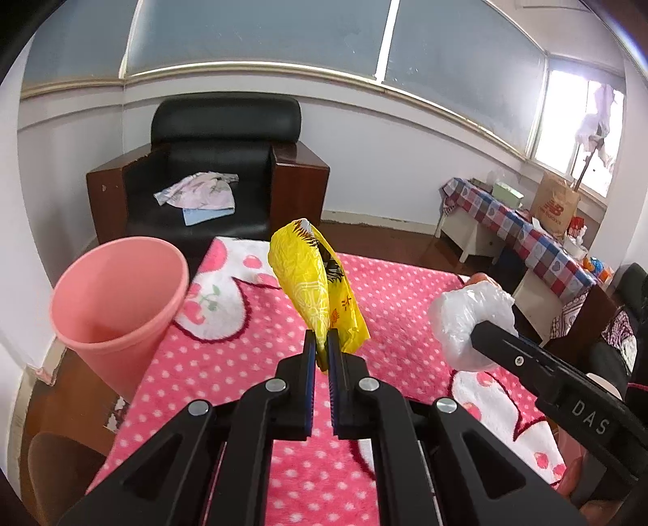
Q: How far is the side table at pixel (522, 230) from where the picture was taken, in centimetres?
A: 106.9 cm
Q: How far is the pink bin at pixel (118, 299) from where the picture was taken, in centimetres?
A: 32.8 cm
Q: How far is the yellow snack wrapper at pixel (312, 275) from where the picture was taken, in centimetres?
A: 13.1 cm
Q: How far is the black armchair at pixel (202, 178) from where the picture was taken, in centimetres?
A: 89.7 cm
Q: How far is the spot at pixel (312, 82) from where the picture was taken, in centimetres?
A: 109.2 cm
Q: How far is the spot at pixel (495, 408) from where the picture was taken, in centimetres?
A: 22.7 cm
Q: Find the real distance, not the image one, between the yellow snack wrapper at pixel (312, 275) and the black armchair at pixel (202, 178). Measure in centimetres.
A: 99.5 cm
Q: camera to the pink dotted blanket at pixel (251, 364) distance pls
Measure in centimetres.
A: 24.5 cm
